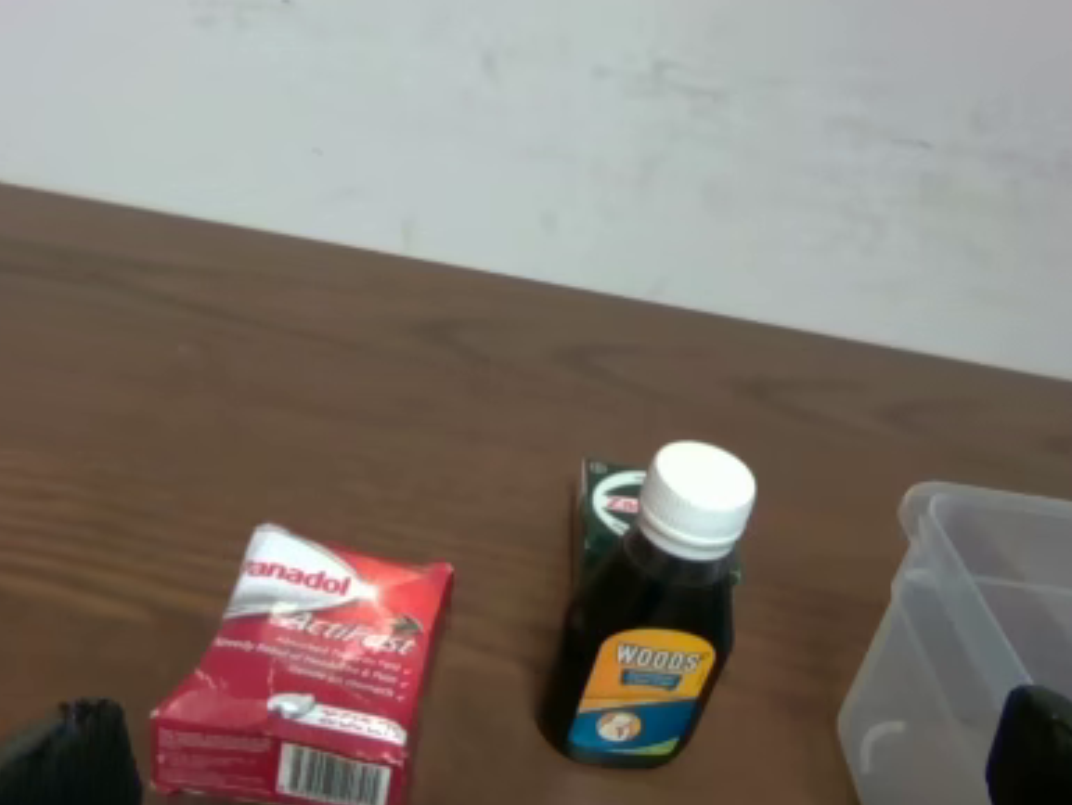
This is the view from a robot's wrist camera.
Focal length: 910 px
**Question:** Looking at the white cap at (697, 491) and the dark bottle, which would measure shorter in length if you took a ruler to it?
1: the white cap
2: the dark bottle
**Answer:** 1

**Question:** In this image, would the red-and-white Panadol box at (285, 725) be right or left of the dark bottle?
1: left
2: right
**Answer:** 1

**Question:** Is the red-and-white Panadol box at (285, 725) less wide than 1.2 inches?
1: No
2: Yes
**Answer:** 1

